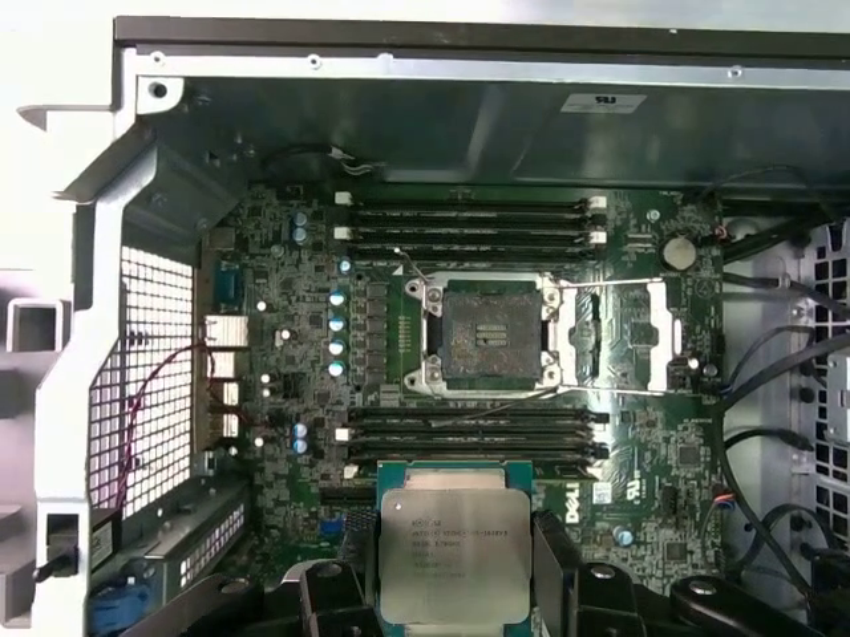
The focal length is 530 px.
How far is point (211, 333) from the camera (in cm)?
28.3
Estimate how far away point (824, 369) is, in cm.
32.0
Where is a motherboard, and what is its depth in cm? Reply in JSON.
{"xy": [432, 324], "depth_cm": 31.4}
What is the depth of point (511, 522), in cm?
14.8
